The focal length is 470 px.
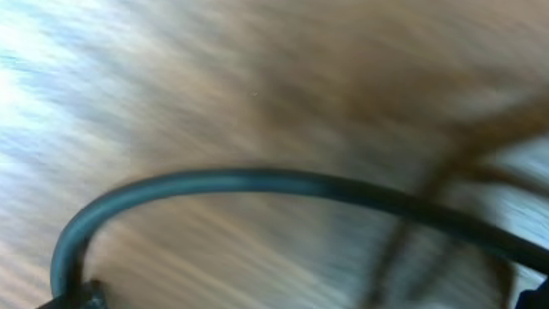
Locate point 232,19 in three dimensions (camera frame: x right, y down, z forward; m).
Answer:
(-0.007, -0.022, 0.078)

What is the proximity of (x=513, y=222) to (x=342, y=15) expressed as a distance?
0.055 metres

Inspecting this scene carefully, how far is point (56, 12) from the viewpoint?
78 millimetres

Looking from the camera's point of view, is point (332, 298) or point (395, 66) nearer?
point (395, 66)

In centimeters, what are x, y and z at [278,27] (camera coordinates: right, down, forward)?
(0.1, -2.1, 7.8)

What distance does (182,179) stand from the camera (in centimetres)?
8.9

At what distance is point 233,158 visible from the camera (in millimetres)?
88

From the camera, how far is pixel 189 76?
0.268 ft

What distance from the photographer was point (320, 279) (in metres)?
0.099

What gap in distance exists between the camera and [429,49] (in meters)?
0.078

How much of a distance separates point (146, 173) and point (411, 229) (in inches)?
2.09

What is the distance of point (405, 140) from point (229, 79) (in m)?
0.034

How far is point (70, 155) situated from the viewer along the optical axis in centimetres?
8.9

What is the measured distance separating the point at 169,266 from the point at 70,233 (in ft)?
0.066

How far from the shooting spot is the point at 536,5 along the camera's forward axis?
0.243ft

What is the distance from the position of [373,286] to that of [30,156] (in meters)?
0.073

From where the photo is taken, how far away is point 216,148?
8.7cm

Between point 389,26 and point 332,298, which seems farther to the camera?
point 332,298

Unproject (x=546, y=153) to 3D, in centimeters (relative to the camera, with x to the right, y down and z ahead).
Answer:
(5.2, 0.0, 8.5)

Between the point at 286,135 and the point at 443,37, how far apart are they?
32 mm
